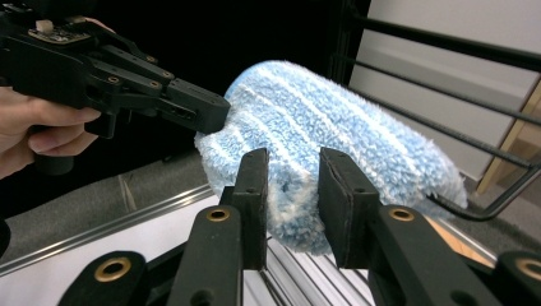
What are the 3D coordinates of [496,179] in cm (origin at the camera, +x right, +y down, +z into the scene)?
(106.4, 12.4, 128.9)

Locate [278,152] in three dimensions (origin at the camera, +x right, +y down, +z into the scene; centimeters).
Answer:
(0.5, 0.0, 15.1)

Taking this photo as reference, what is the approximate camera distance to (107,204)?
1332 mm

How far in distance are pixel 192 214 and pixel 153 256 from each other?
8.5cm

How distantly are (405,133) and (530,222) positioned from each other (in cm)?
147.7

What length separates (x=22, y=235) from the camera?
1.201 m

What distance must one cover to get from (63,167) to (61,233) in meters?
1.299

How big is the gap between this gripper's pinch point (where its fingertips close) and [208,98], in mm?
90

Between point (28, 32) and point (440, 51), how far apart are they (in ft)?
4.702

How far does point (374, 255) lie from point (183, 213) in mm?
426

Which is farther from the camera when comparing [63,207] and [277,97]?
[63,207]

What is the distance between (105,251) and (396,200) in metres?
0.431

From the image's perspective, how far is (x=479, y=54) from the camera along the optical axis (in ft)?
2.742

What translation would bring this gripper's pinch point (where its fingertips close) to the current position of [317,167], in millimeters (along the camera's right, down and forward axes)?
(13, 0, 14)

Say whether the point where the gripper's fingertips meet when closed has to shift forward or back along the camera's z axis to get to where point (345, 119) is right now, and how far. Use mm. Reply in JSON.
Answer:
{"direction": "forward", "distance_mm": 34}

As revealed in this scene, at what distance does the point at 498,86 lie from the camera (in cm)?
107.3

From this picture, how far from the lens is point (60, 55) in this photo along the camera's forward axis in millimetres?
139

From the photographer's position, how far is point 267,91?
185 millimetres

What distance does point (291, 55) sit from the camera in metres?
1.442

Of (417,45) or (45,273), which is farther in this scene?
(417,45)

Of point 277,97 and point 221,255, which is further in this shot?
point 277,97

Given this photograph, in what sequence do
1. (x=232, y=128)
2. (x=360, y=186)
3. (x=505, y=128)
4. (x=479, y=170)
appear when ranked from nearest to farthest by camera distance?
(x=360, y=186) → (x=232, y=128) → (x=505, y=128) → (x=479, y=170)

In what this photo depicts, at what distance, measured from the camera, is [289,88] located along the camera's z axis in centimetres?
17.8

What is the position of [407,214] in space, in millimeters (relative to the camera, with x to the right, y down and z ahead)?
(34, 15, 69)

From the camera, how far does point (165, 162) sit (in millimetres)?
1582

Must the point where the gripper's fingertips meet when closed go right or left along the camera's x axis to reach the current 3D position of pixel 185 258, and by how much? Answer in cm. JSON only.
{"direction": "left", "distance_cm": 2.5}

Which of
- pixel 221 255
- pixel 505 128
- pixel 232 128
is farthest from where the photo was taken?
pixel 505 128
